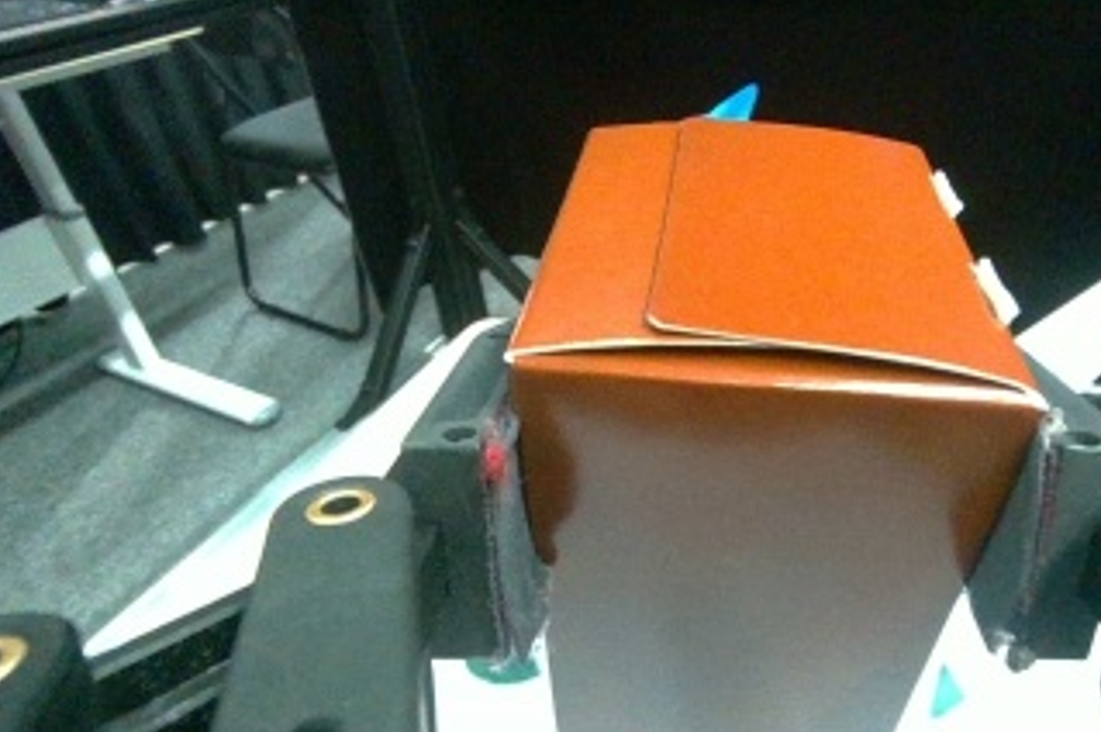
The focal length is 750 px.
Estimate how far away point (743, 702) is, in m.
0.108
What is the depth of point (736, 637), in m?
0.096
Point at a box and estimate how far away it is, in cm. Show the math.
Position in the image: (781, 409)
Edges: (524, 443), (1031, 436)
Size in pixels = sqrt((1031 - 524)^2 + (443 - 436)^2) = 507 px
Physical size ≈ 5.4 cm
Depth = focal length * physical size / size in pixels = 750 * 5.4 / 507 = 8.0 cm
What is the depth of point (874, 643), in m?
0.096
